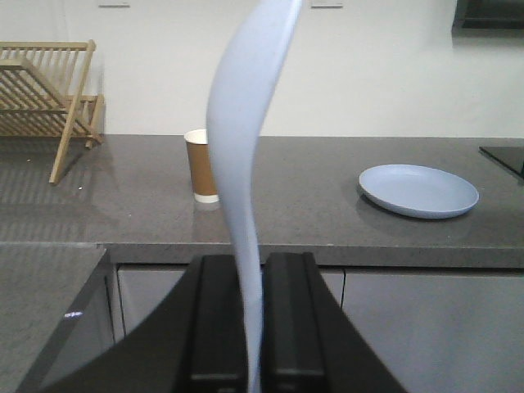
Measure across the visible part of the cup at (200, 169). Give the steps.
Actual size: about 14.7 cm
Edge pixels: (193, 130), (207, 202)
Apparent size = sqrt((207 - 193)^2 + (202 - 130)^2) = 73 px
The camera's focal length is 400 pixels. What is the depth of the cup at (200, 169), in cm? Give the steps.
Depth = focal length * actual size / apparent size = 400 * 14.7 / 73 = 80.5 cm
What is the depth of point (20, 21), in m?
1.108
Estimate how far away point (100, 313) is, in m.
0.691
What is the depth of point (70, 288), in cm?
57.9
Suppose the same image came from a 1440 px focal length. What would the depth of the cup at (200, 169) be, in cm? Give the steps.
Depth = focal length * actual size / apparent size = 1440 * 14.7 / 73 = 290.0 cm
